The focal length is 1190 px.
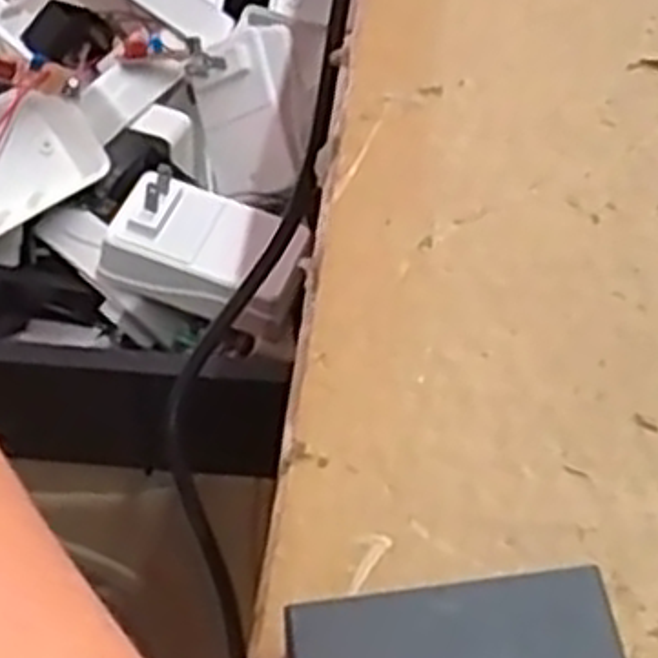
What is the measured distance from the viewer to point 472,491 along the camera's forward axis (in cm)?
20.8

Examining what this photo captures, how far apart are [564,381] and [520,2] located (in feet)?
0.371

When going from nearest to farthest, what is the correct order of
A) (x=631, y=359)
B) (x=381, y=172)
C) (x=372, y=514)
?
(x=372, y=514) < (x=631, y=359) < (x=381, y=172)

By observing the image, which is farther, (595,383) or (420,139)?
(420,139)

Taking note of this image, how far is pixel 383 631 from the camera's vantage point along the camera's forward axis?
177 mm

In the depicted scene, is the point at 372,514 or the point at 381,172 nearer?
the point at 372,514

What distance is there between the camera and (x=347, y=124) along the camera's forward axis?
0.267 metres

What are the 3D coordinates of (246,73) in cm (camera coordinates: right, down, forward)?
(-4.1, -12.9, 59.6)

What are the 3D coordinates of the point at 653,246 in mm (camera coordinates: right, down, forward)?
(68, -17, 245)

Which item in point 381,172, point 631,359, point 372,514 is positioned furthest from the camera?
point 381,172

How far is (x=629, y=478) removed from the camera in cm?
21.2

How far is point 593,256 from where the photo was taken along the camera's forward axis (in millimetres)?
243

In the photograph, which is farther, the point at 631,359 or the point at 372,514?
the point at 631,359

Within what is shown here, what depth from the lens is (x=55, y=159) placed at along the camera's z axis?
1.946ft

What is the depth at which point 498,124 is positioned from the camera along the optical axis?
0.264 meters

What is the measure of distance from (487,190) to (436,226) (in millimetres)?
16

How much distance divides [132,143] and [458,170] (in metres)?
0.355

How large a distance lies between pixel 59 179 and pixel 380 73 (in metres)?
0.356

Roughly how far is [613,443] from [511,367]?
24mm

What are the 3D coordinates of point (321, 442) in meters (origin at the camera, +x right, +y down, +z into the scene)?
(-0.001, 0.020, 0.214)

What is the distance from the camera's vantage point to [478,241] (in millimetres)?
244

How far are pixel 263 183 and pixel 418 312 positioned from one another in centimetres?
38.7

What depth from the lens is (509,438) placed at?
0.216 meters
